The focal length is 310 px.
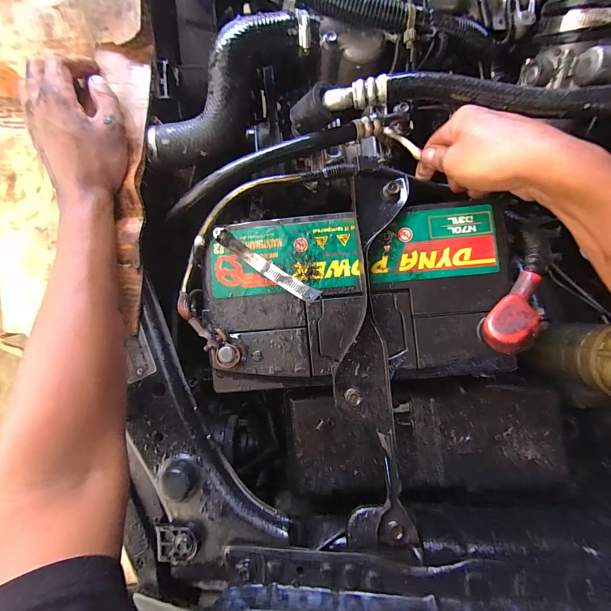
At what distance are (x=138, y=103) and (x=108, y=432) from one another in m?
0.345

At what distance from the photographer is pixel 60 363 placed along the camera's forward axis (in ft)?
0.782

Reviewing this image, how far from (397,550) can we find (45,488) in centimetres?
28.9

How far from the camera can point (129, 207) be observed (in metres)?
0.341

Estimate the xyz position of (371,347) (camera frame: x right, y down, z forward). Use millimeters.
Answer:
(63, 40, 297)

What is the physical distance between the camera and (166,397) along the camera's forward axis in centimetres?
32.0

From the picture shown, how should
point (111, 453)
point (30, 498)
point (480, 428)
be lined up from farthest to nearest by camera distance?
point (480, 428) → point (111, 453) → point (30, 498)

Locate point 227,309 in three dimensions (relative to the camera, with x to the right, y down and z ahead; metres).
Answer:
(-0.076, 0.004, 0.306)

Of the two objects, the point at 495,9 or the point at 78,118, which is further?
the point at 495,9

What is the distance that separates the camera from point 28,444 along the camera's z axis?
0.203m

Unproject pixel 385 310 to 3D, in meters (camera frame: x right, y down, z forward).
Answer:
(0.077, 0.005, 0.300)

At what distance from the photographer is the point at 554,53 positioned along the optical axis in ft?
1.179

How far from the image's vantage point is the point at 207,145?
35.5cm

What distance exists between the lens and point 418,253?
0.300m

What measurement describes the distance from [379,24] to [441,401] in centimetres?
44.7

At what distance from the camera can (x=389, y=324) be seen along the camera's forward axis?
0.981 ft

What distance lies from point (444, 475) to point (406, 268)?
23.0 centimetres

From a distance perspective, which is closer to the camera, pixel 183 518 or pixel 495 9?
pixel 183 518

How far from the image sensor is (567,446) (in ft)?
1.118

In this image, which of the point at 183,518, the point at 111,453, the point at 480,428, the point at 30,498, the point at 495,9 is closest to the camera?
the point at 30,498

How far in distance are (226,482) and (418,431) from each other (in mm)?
211

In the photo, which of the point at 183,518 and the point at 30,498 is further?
the point at 183,518

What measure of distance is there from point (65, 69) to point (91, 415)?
0.341m
